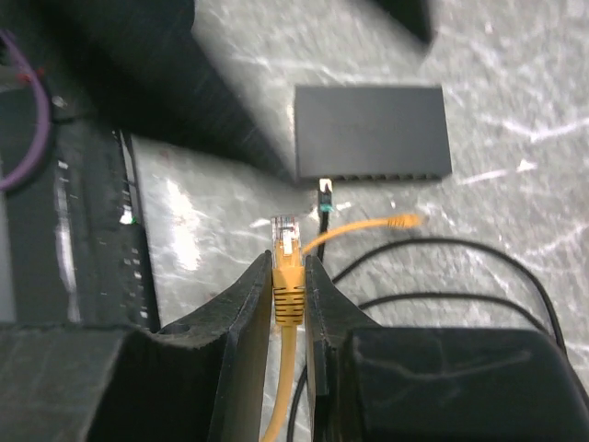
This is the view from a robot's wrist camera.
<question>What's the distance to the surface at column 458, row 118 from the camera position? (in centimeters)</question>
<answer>Approximately 41.0 cm</answer>
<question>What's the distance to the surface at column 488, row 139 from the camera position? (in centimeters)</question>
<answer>Approximately 40.7 cm</answer>
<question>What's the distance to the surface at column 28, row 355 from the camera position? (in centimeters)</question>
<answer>Approximately 3.2 cm</answer>
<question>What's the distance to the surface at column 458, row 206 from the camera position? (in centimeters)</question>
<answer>Approximately 38.9 cm</answer>
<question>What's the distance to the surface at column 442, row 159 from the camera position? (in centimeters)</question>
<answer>Approximately 37.2 cm</answer>
